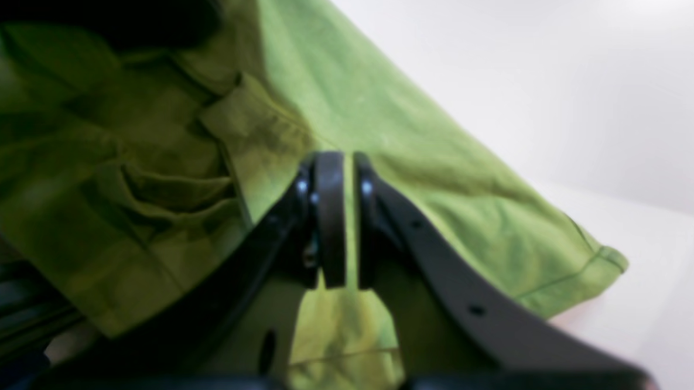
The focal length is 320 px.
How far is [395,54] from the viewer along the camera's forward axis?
194 millimetres

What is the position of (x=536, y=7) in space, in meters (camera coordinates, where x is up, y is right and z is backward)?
(0.125, 0.126, -0.214)

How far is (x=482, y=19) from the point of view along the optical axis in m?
0.21

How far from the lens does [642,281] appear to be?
21.8cm

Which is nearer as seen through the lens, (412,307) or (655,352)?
(412,307)

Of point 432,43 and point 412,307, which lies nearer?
point 412,307

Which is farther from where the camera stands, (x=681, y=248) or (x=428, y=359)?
(x=681, y=248)

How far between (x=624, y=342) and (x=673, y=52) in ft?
0.70

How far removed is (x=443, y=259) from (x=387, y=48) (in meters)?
0.16

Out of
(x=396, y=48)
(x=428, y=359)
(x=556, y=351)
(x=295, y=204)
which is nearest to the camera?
(x=556, y=351)

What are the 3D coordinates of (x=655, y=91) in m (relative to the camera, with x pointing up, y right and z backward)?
(0.075, 0.221, -0.228)

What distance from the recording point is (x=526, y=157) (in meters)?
0.21

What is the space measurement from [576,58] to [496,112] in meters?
0.07

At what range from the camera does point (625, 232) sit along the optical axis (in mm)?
218

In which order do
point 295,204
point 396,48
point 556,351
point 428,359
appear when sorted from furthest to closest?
point 396,48
point 295,204
point 428,359
point 556,351

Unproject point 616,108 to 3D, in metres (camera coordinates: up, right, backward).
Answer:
(0.060, 0.187, -0.222)

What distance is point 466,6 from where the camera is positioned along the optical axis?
0.20 m

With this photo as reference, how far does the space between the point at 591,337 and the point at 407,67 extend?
0.695 feet

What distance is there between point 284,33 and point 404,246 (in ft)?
0.48

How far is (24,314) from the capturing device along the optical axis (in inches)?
9.47

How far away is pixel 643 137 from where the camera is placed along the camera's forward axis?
225 mm

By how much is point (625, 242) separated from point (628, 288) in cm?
3.2

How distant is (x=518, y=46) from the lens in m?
0.21
